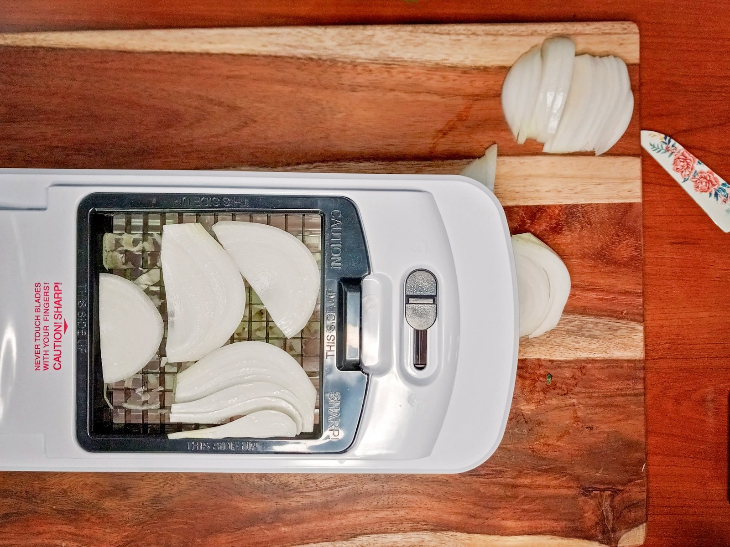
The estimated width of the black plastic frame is 10.4 cm.
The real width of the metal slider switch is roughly 1.2 cm.
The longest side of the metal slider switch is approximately 4.1 cm.
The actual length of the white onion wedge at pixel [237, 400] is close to 5.6 cm.
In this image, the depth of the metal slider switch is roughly 27.6 cm.
